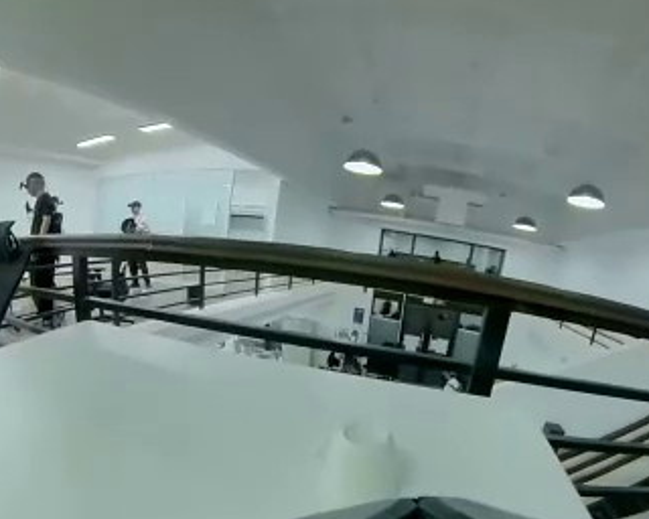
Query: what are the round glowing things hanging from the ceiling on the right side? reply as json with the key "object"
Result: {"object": "pendant lamps"}
Query: Distance between the cup near (364, 461) and the spot at (477, 122) please
Measure in meters. Number only.
Result: 4.76
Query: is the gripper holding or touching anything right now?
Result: no, nothing
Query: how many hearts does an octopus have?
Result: three hearts
Query: What's the camera's distance to the cup near (364, 461), in meters? Number only.
Result: 0.26
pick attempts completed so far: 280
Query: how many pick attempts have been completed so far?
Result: 280 pick attempts have been completed so far.
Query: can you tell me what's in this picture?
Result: a white surface with a pale cup-like object on it sits in front of a dark railing, with two people standing at the left and a bright white room with hanging lamps beyond.
Query: What distance separates the spot at (457, 130) from the camera, in meters? Number only.
Result: 4.35
Query: Need to know the nearer one: the spot at (477, 122) or the spot at (641, 144).
Result: spot at (641, 144)
